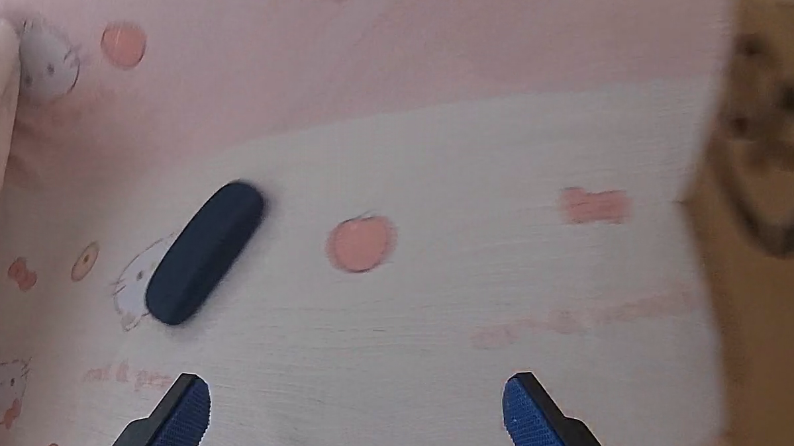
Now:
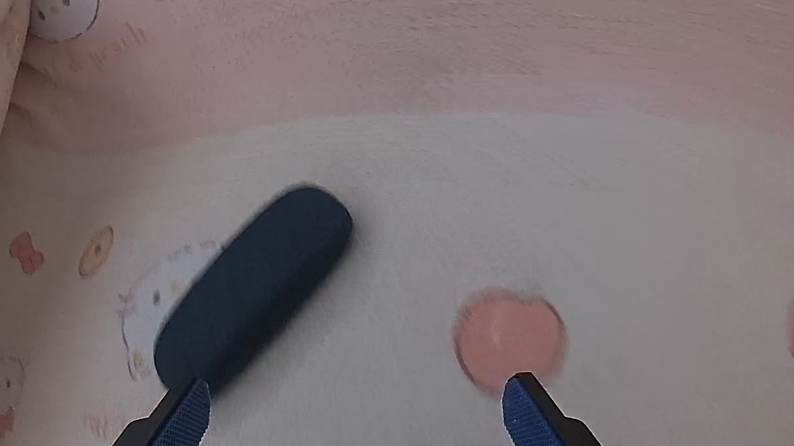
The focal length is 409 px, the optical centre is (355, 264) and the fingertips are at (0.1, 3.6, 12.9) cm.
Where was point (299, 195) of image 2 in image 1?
[229, 189]
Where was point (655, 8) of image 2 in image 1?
[449, 31]
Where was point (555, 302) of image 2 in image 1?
[389, 216]
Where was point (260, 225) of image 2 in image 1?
[205, 212]
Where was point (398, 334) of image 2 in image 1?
[296, 254]
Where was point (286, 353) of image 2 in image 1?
[229, 281]
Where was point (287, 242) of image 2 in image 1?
[225, 213]
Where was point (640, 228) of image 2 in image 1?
[442, 168]
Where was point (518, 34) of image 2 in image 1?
[362, 68]
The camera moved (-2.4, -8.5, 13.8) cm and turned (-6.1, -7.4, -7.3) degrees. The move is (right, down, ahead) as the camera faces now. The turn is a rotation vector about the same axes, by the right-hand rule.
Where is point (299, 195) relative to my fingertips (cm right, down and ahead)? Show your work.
Match in image 1: (229, 189)
Lens distortion: too large to triangulate
Estimated depth: about 24.3 cm
Right of the camera = (x - centre x) * depth / focal length = (299 - 355) * 24.3 / 409 = -3.3 cm
Down from the camera = (y - centre y) * depth / focal length = (195 - 264) * 24.3 / 409 = -4.1 cm
From the fingertips = (right, down, depth) - fingertips = (-3.3, -4.1, 24.3) - (0.1, 3.6, 12.9) = (-3.4, -7.7, 11.4) cm
Between the fingers? no
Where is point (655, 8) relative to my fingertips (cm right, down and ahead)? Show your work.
Match in image 1: (449, 31)
Lens distortion: too large to triangulate
Estimated depth: about 16.1 cm
Right of the camera: about 18.4 cm
Down from the camera: about -15.7 cm
From the fingertips = (right, down, depth) - fingertips = (18.4, -15.7, 16.1) - (0.1, 3.6, 12.9) = (18.3, -19.3, 3.2) cm
Between the fingers? no
